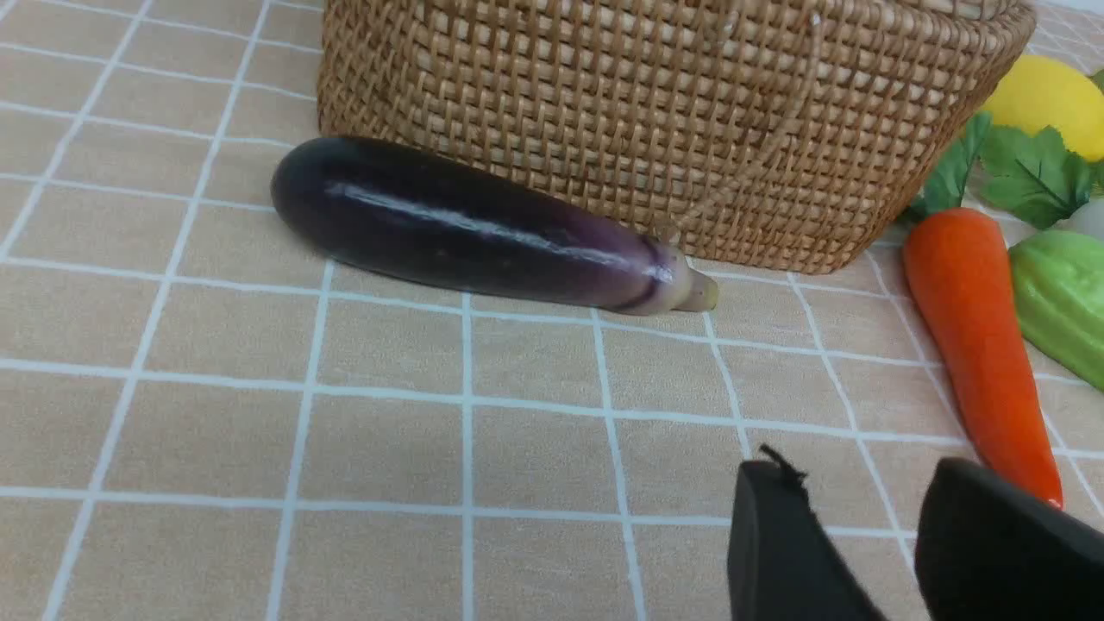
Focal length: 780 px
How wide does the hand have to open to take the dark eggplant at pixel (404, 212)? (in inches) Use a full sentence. Measured across, the dark eggplant at pixel (404, 212) comes to 1.6 inches.
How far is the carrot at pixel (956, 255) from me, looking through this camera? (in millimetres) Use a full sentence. From where the picture was taken, the carrot at pixel (956, 255) is about 339 millimetres away.
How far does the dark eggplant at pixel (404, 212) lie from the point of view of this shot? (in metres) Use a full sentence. In this image, the depth of the dark eggplant at pixel (404, 212) is roughly 0.256 metres.
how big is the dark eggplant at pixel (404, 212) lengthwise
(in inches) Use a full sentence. The real-world length of the dark eggplant at pixel (404, 212) comes to approximately 7.0 inches.
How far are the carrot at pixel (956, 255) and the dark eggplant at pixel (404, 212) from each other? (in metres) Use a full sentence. The dark eggplant at pixel (404, 212) lies at a distance from the carrot at pixel (956, 255) of about 0.238 metres.
